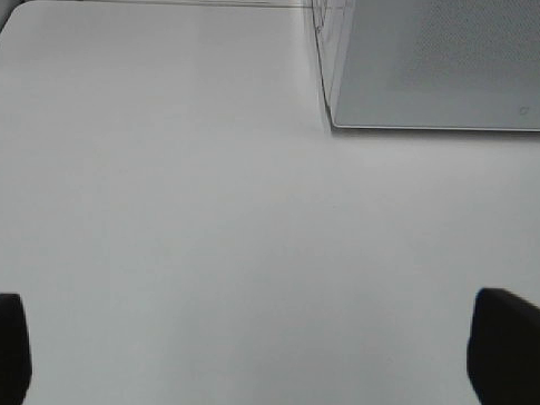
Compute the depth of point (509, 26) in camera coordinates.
47.3 centimeters
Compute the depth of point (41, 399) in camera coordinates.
36.8 centimeters
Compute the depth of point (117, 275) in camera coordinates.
43.5 centimeters
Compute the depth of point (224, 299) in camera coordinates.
42.5 centimeters
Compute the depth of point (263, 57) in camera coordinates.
65.0 centimeters
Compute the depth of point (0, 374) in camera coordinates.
10.6 centimeters
